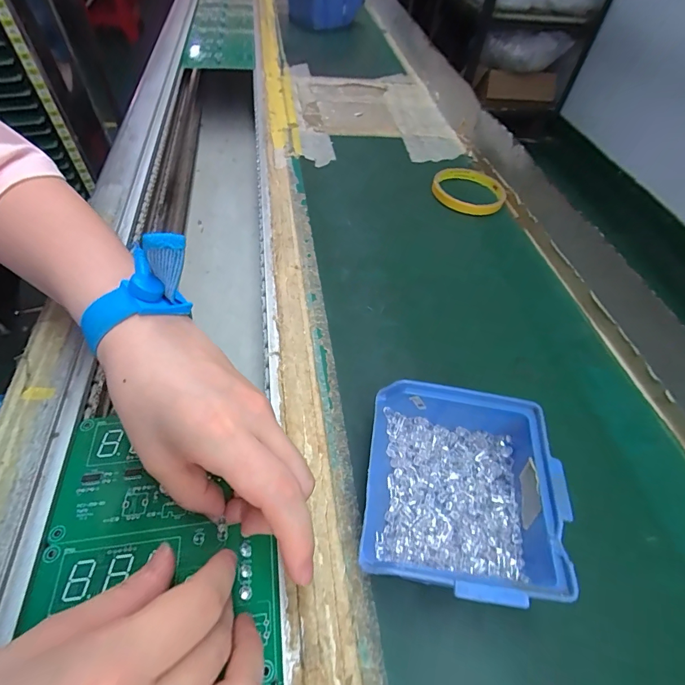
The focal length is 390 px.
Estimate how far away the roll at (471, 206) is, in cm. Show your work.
Opposite edges: (431, 184), (506, 198)
True size ~ 9.0 cm
Size in pixels = sqrt((506 - 431)**2 + (198 - 184)**2) = 76 px
Depth = focal length * true size / size in pixels = 390 * 9.0 / 76 = 46.2 cm
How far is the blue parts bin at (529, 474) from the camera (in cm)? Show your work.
Opposite edges: (468, 389), (468, 600)
True size ~ 11.6 cm
Size in pixels = 600 - 389 = 211 px
Depth = focal length * true size / size in pixels = 390 * 11.6 / 211 = 21.4 cm
